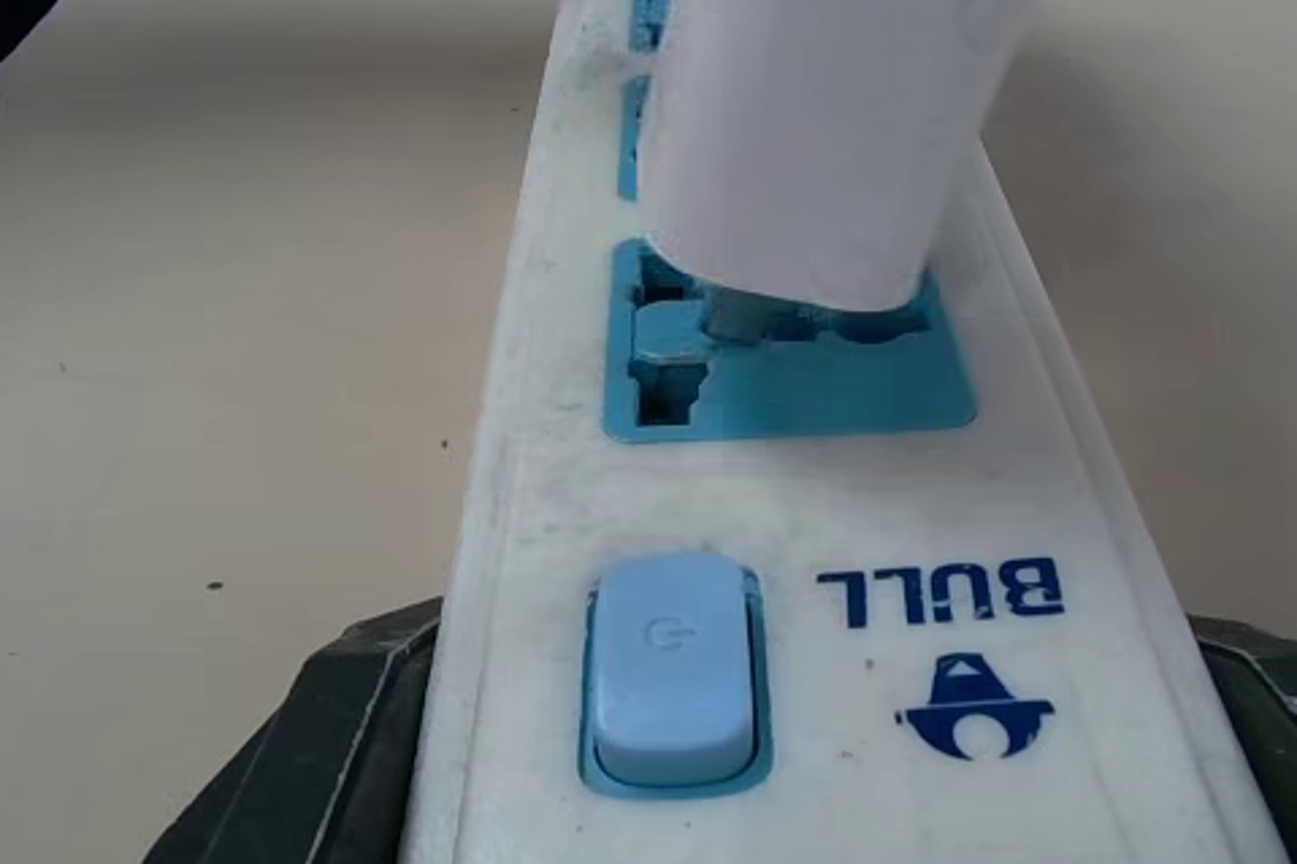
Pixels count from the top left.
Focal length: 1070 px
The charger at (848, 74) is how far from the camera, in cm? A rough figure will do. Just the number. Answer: 7
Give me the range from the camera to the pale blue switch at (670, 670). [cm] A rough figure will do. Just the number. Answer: 7
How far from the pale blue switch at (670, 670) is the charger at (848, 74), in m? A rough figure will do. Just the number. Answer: 0.04
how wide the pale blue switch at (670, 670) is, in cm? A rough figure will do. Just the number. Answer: 1
